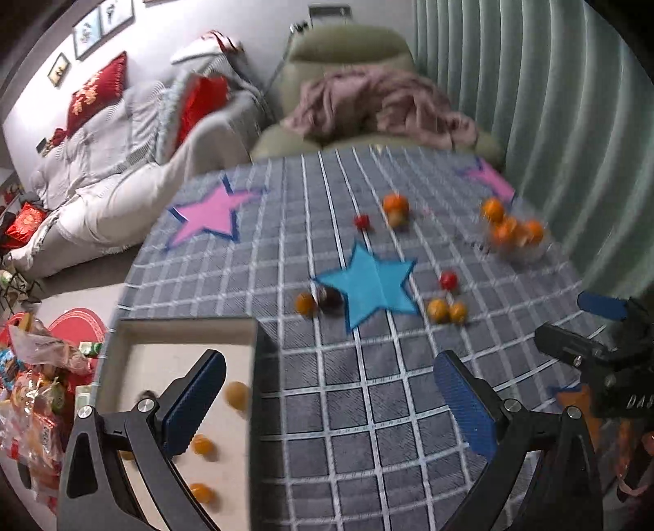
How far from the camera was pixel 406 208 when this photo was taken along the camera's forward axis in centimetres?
35.1

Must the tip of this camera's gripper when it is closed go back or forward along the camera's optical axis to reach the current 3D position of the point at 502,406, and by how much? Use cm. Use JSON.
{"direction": "back", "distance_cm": 6.8}

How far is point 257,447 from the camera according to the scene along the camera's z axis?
0.591 ft

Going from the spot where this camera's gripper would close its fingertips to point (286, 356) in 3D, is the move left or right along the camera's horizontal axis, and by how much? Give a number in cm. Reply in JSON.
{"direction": "left", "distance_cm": 4.3}

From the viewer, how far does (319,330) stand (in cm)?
26.1

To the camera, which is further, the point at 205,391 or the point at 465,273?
the point at 465,273

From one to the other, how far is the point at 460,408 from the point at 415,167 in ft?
1.66

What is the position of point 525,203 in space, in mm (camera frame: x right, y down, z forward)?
(404, -157, 385)

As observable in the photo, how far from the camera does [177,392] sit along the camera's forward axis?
7.4cm

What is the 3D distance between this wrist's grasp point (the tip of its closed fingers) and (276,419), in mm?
127

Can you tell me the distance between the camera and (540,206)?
0.63 meters

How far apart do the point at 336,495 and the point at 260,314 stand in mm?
206

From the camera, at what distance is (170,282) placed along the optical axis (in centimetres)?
31.9

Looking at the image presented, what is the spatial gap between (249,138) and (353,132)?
15.69 inches

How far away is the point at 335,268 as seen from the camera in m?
0.31

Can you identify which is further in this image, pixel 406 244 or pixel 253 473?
pixel 406 244

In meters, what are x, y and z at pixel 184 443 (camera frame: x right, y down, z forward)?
(-0.052, 0.059, 0.065)

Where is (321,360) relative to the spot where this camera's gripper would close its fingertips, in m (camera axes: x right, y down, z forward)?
(-0.008, 0.044, 0.108)

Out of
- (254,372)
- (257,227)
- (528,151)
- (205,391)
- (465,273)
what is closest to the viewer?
(205,391)

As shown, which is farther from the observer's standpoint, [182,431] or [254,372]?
[254,372]

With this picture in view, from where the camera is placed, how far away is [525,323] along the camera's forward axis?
0.778ft

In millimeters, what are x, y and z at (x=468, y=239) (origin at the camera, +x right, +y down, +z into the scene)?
(206, -60, 332)

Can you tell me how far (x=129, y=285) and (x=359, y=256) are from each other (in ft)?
1.21

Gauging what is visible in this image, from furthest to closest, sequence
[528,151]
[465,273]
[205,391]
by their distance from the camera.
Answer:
[528,151], [465,273], [205,391]

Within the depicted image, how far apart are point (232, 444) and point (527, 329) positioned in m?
0.35

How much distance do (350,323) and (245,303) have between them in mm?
126

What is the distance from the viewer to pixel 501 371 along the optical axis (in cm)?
20.8
